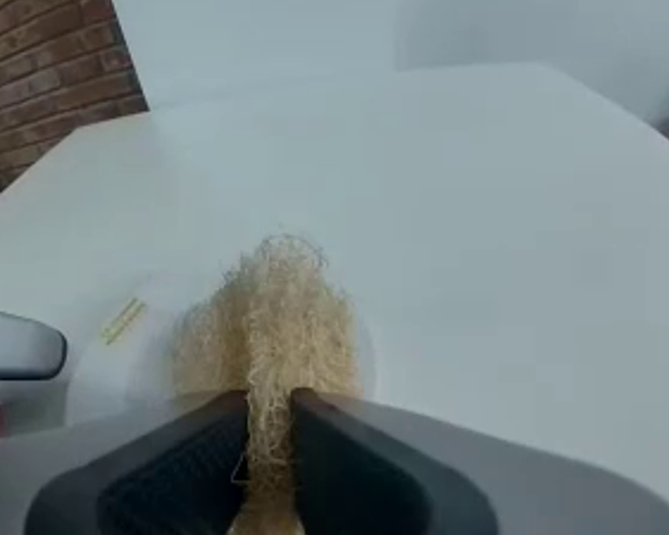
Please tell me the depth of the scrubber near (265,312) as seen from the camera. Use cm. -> 11.4
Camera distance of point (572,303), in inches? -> 7.3
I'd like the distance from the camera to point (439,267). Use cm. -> 21.4
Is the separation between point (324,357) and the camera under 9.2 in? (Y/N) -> Y
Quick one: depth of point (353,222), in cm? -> 24.9
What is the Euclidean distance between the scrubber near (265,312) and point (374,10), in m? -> 0.481
